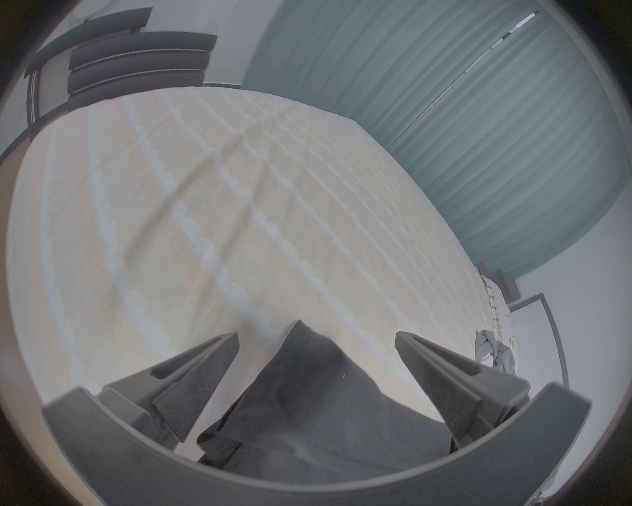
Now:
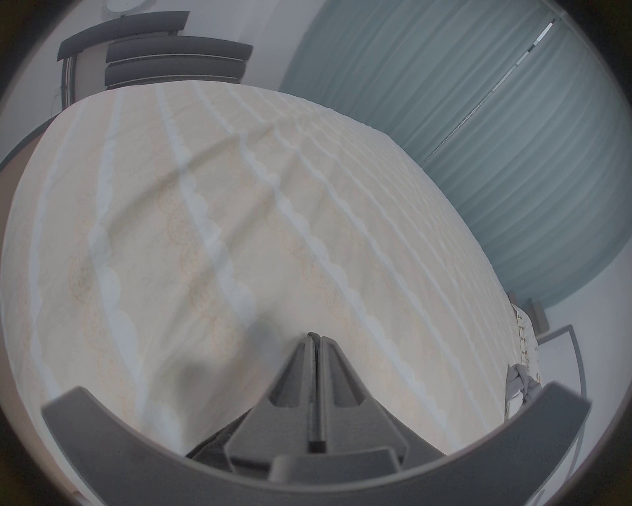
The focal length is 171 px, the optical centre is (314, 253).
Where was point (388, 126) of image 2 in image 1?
[356, 112]
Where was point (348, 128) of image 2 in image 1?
[314, 121]
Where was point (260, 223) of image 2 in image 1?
[242, 235]
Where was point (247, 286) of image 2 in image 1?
[239, 285]
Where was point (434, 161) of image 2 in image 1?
[402, 144]
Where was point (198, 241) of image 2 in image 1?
[199, 257]
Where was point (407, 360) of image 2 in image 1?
[366, 328]
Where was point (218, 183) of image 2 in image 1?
[203, 205]
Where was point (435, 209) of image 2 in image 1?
[399, 194]
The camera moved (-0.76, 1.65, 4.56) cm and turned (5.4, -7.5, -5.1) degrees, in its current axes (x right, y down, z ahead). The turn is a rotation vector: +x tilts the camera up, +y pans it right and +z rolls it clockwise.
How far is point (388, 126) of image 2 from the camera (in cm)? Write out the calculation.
Same point in image 1: (356, 112)
Lens distortion: too large to triangulate
Depth ≈ 104.0 cm
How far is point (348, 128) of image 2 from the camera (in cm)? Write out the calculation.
Same point in image 1: (314, 121)
Lens distortion: too large to triangulate
Depth ≈ 48.4 cm
